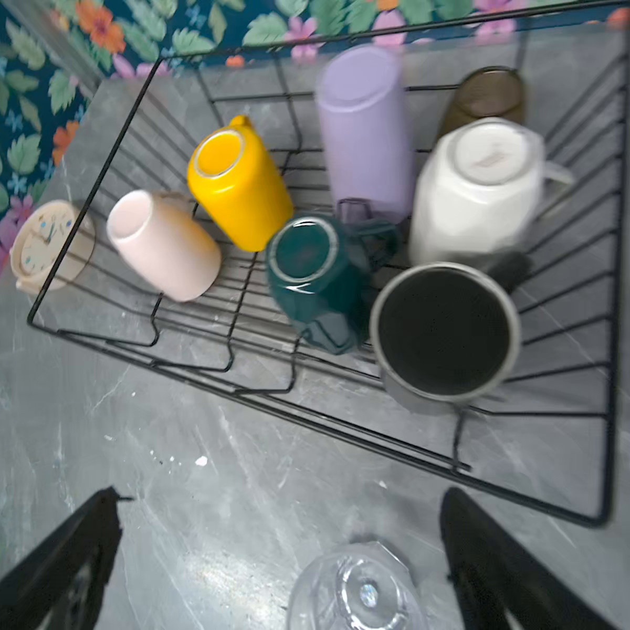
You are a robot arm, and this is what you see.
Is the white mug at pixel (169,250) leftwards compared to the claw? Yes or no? yes
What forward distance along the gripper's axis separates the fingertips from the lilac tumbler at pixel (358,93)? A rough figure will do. Around 22 centimeters to go.
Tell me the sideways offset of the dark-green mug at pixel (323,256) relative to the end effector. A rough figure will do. It comes to 3 centimeters right.
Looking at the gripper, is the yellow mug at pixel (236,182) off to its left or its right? It's left for the yellow mug at pixel (236,182).
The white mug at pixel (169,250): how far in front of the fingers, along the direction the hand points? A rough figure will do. Something like 27 centimeters.
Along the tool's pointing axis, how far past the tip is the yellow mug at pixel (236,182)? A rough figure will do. 26 centimeters in the pointing direction.
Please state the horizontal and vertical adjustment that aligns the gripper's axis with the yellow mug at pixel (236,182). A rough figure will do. Move 3 centimeters left and 4 centimeters up.
